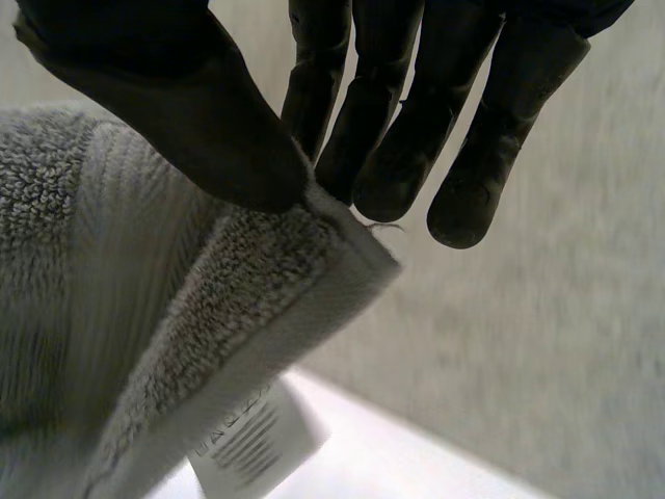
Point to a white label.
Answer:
(256, 441)

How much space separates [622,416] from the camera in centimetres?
50.5

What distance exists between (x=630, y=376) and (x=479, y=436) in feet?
0.656

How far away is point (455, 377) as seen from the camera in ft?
1.819

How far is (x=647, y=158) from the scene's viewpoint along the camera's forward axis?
0.495 m

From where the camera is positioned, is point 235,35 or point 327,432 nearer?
point 327,432

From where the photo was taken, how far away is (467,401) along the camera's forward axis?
55.1 centimetres

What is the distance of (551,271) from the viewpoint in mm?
524

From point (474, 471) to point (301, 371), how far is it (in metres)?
0.261

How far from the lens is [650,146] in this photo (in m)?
0.494

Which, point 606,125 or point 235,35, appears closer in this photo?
point 606,125

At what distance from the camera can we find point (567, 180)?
51.8 cm

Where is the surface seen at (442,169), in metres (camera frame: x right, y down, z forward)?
(0.153, -0.103, 0.554)

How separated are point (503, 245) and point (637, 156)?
0.622ft

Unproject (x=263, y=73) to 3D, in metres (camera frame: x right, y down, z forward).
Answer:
(-0.099, -0.262, 0.619)

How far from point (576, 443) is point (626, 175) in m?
0.344

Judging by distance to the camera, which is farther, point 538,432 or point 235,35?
point 235,35

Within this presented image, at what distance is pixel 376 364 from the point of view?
58.0cm
